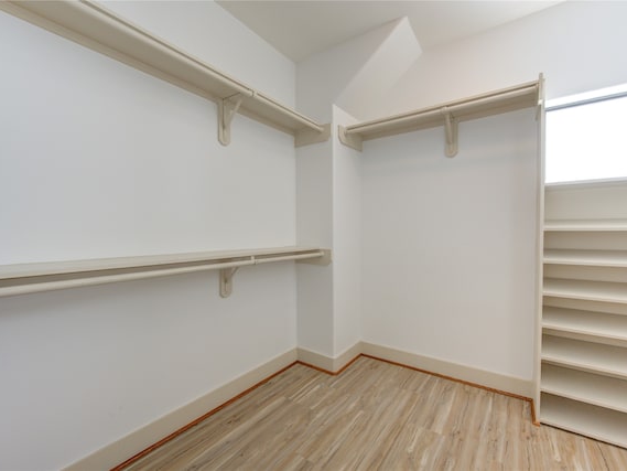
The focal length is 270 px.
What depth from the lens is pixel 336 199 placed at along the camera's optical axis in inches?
86.8

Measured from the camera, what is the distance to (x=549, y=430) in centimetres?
147

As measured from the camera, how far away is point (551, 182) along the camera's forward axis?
169 cm

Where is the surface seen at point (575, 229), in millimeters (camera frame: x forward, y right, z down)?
(1413, 1445, -30)

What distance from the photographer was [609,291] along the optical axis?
144 centimetres

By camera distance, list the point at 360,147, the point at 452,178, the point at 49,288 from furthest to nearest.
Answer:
1. the point at 360,147
2. the point at 452,178
3. the point at 49,288

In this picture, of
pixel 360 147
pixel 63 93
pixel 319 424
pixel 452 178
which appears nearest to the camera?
pixel 63 93

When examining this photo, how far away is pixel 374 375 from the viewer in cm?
214

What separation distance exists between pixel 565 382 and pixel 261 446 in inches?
71.0

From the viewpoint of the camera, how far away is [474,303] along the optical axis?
196 centimetres

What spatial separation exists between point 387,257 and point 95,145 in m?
2.06

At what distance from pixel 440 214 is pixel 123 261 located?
2032 millimetres

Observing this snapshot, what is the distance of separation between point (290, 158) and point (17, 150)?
5.16 feet

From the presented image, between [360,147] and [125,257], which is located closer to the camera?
[125,257]

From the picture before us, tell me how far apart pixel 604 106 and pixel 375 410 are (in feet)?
8.22

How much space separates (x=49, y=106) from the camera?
119cm

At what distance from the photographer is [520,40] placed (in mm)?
1858

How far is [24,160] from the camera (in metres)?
1.13

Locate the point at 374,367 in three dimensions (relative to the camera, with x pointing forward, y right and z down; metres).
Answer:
(2.26, 0.52, 1.11)

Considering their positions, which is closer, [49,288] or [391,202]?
[49,288]

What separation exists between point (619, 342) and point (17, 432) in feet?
9.57

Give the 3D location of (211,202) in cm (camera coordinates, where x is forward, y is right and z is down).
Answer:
(177, -64, -21)

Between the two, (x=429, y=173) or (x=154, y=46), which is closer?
(x=154, y=46)
